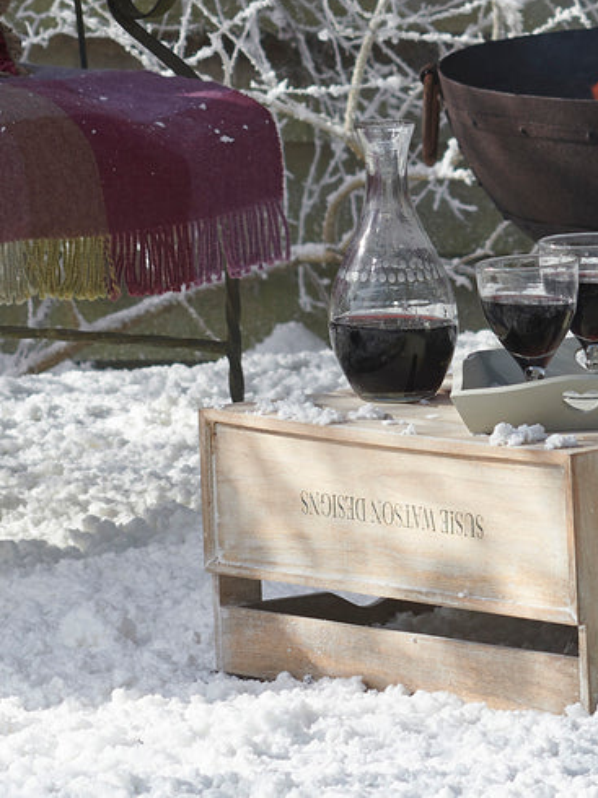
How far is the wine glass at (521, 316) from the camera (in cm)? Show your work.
Edges: (529, 253), (528, 380)
Real size ≈ 11.8 cm
Size in pixels = sqrt((529 - 528)^2 + (380 - 253)^2) = 127 px
Focal length ≈ 7970 px
Distance = focal length * real size / size in pixels = 7970 * 11.8 / 127 = 740.5 cm
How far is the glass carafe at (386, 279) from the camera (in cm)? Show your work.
Edges: (394, 121), (393, 401)
Real size ≈ 26.4 cm
Size in pixels = sqrt((394 - 393)^2 + (401 - 121)^2) = 280 px
Distance = focal length * real size / size in pixels = 7970 * 26.4 / 280 = 751.5 cm
